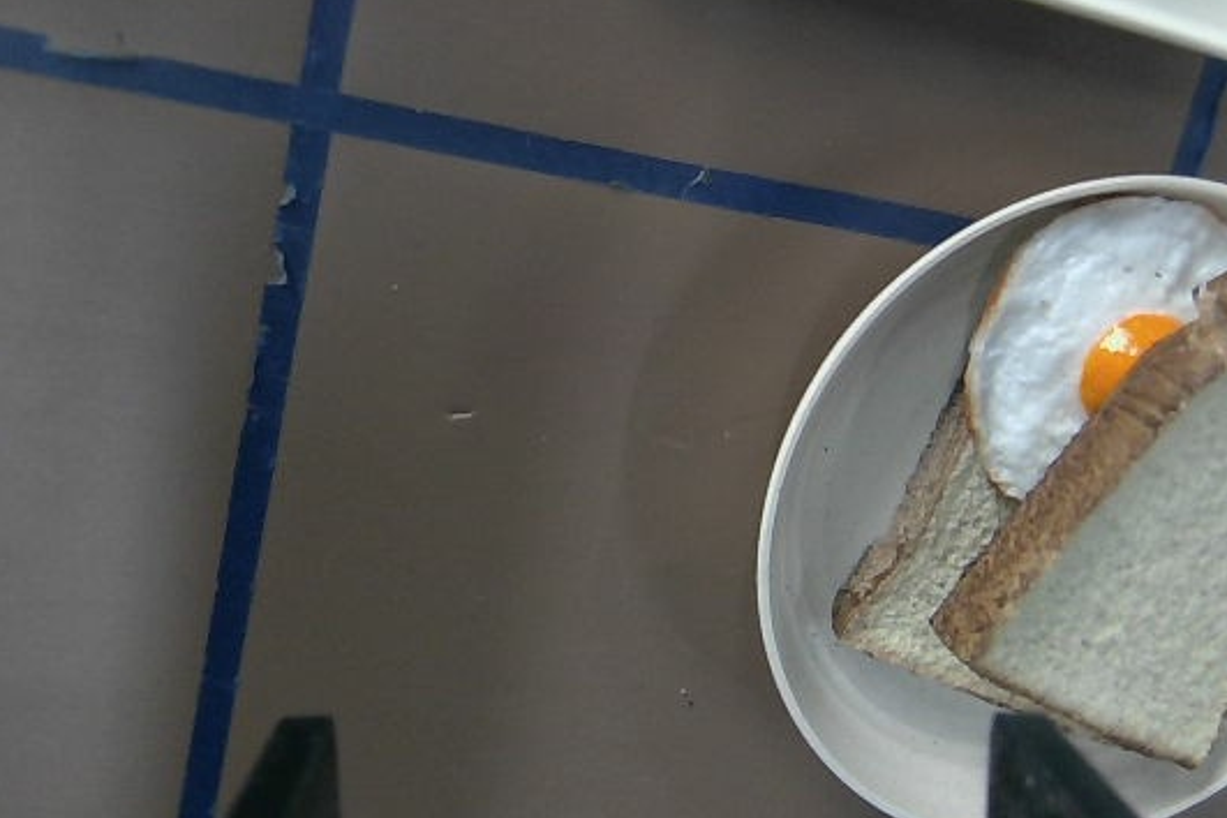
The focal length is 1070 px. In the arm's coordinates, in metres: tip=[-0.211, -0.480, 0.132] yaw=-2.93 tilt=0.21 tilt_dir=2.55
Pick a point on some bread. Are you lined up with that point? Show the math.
Bread: at (1131, 592)
Where the gripper would land: (540, 441)
Offset right in the image ≈ 0.148 m
Offset up in the image ≈ -0.035 m
Image right, in the arm's axes = (cos(yaw), sin(yaw)) = (cos(-2.93), sin(-2.93)) = (-0.978, -0.210)
Image up, in the arm's axes = (-sin(yaw), cos(yaw)) = (0.210, -0.978)
Move = offset right · image right + offset up · image up = 0.148 · (-0.978, -0.210) + (-0.035) · (0.210, -0.978) = (-0.152, 0.003) m
Goal = tip + move = (-0.211, -0.480) + (-0.152, 0.003) = (-0.363, -0.477) m
Length of the move = √((-0.152)² + 0.003²) = 0.152 m
Lined up (within 0.02 m)? 0.152 ≥ 0.02, so no
